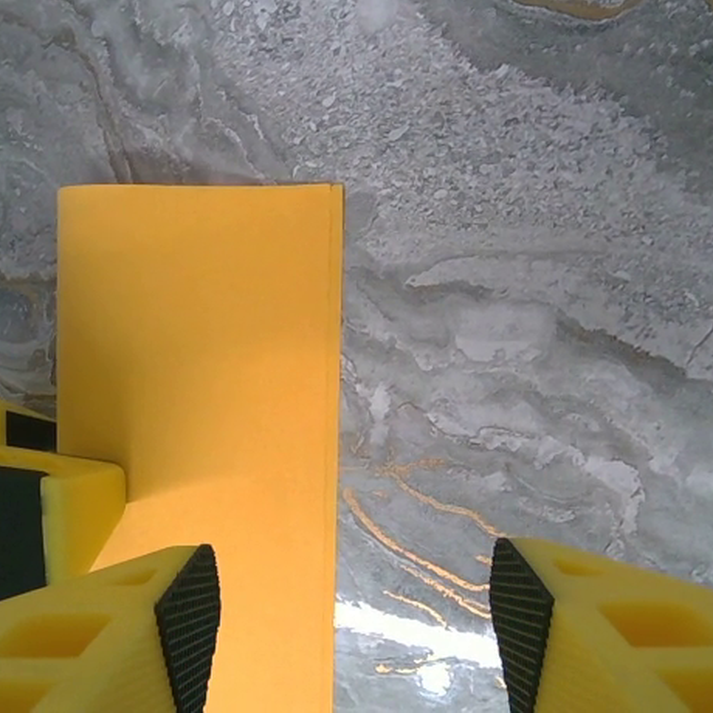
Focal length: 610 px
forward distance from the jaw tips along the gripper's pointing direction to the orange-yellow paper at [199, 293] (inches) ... 3.9
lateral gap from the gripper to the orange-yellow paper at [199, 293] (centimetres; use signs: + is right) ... -4.5
